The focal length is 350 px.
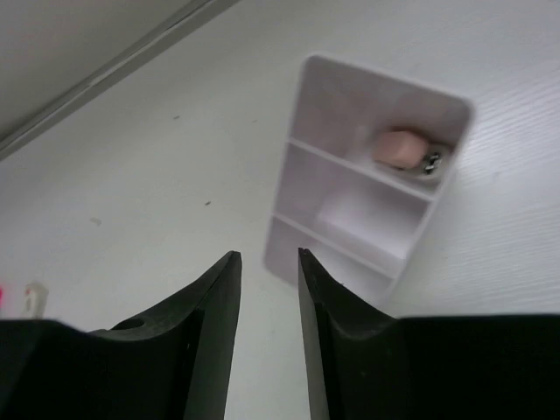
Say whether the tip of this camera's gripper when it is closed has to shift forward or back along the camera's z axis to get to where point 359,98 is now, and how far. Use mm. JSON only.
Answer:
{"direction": "forward", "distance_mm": 56}

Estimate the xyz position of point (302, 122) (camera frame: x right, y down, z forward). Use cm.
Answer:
(1.3, -5.6, 21.5)

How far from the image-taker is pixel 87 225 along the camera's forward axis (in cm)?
46.2

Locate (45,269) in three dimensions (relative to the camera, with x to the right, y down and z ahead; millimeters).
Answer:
(-345, 84, 499)

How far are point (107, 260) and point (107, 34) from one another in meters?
0.279

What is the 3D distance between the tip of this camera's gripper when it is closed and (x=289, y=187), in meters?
0.098

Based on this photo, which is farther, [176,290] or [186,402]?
[176,290]

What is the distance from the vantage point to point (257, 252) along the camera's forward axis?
1.156 ft

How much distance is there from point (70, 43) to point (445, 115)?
43.8 cm

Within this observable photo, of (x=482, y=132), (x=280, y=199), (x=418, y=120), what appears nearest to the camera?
(x=418, y=120)

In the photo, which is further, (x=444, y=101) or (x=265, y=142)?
(x=265, y=142)

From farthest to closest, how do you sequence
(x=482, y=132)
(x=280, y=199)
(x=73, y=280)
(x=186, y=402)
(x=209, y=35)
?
(x=73, y=280) > (x=209, y=35) > (x=482, y=132) > (x=280, y=199) > (x=186, y=402)

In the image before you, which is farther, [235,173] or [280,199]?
[235,173]

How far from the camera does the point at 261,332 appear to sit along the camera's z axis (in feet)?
1.139

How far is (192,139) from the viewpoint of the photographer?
0.393 m

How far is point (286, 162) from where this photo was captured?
222mm

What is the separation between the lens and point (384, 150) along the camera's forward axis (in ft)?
0.843

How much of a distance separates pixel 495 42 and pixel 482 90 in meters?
0.038

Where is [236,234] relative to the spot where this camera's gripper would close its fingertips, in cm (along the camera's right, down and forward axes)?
(-4.2, 0.4, 21.5)

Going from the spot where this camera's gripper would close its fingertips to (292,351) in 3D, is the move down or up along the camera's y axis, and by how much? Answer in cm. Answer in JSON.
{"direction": "down", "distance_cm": 11.4}

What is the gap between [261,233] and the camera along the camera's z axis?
1.154 feet

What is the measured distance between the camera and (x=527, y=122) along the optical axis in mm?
259

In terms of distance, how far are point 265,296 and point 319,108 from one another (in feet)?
0.654

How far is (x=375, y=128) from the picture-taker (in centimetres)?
29.2

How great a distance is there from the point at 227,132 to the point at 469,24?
0.241 m

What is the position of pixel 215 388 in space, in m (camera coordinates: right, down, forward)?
(-0.017, 0.045, 0.087)

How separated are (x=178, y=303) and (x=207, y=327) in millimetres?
13
